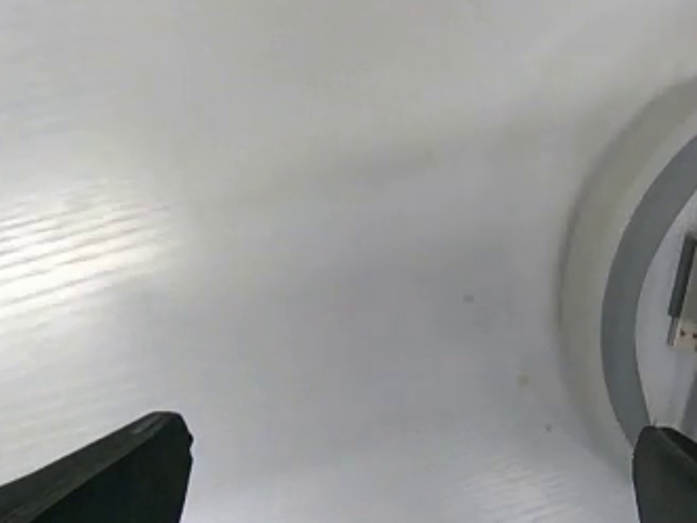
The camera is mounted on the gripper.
### How far is point x=230, y=20 from where the picture was taken? Use centimetres. Answer in JSON.
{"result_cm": 30.1}

### Compare the headband at pixel x=620, y=283 with the plug at pixel x=693, y=283: which one is closer to the camera? Answer in JSON.
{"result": "headband"}

### Kindly provide the distance between the plug at pixel x=693, y=283 and point x=230, y=20. Use centimetres. Answer in JSON.
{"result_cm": 20.5}

### how far is the headband at pixel x=620, y=283 from point x=333, y=405 in real life
Use centimetres. Answer in JSON.
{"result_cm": 11.4}

### Compute the depth of point x=333, y=405 in camera coordinates. Use centimetres. Answer in JSON.
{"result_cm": 30.9}

### Not the pixel distance, the real one: how far is point x=468, y=289 from point x=472, y=247? Use centimetres. Answer in JSON.
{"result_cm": 1.6}

